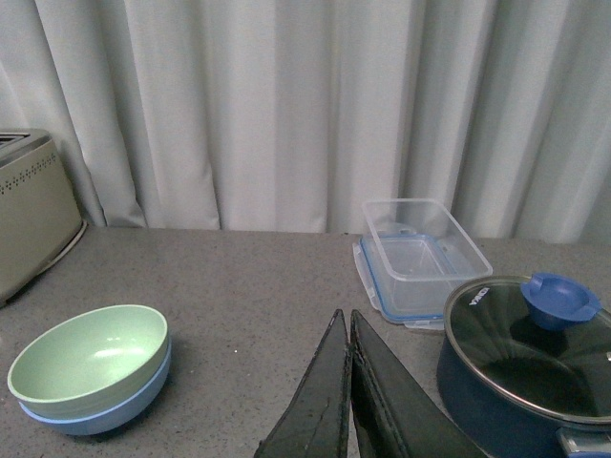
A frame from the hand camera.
Q1. distance camera the spot at (474, 254)
I need it in centimetres. Just the number.
A1. 49.7

Q2. I wonder if the spot at (38, 428) is further away from the camera than the spot at (240, 308).
A2. Nope

Q3. Camera distance of the spot at (168, 337) (centimetres)? Just the number.
A3. 37.3

Q4. Which one's further back, the spot at (339, 77) or the spot at (342, 242)?
A4. spot at (342, 242)

Q5. Let me know the depth of the spot at (238, 63). I need it in centimetres. Just the number.
A5. 52.8

